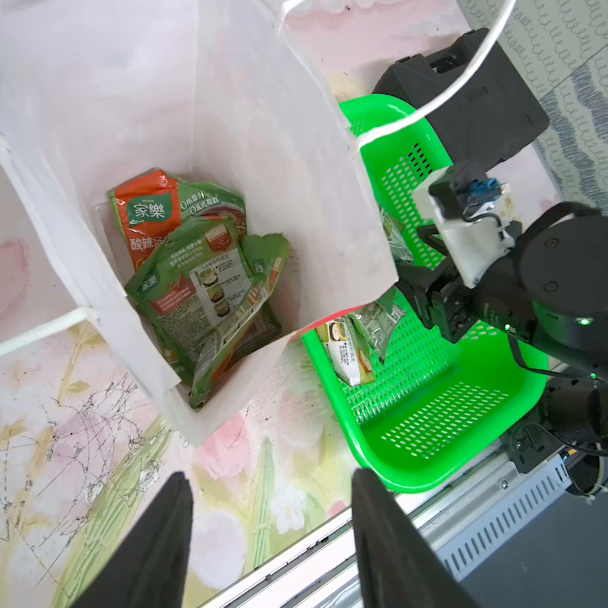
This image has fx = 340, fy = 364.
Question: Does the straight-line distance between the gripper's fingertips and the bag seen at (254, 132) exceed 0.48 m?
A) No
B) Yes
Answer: A)

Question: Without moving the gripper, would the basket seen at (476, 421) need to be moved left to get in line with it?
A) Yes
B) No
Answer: A)

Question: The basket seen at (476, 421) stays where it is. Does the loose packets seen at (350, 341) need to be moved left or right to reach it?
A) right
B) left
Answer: A)

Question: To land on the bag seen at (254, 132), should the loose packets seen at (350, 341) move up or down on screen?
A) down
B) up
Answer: B)

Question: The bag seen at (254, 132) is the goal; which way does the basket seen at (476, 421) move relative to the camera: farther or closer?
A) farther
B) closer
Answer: B)

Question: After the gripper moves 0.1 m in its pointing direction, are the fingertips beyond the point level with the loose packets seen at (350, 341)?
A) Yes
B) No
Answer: B)

